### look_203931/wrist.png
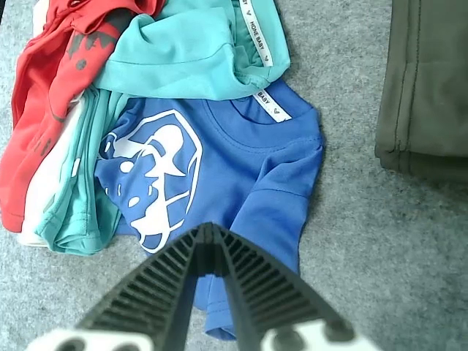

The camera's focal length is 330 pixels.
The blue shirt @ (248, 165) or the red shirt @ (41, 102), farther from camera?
red shirt
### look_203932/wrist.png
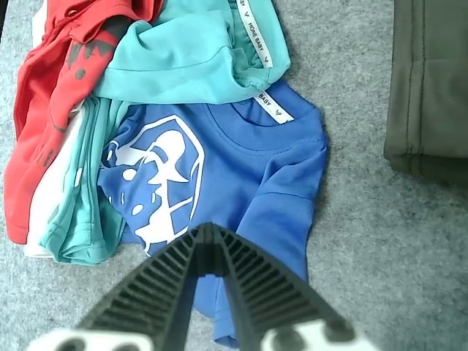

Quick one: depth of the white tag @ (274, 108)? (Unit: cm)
26.4
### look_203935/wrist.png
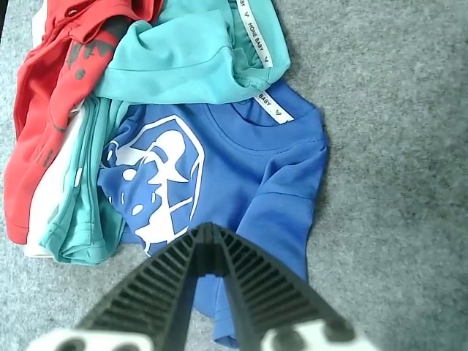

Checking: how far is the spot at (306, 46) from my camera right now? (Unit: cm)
26.6
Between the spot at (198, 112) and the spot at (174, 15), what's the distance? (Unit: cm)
9.0
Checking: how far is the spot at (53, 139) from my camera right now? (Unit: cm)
27.4
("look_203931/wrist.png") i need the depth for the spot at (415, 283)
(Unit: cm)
21.6
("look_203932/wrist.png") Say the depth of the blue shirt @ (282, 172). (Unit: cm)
23.6
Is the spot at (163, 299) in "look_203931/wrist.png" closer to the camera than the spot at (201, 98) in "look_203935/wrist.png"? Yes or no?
yes
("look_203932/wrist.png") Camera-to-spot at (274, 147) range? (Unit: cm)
25.8
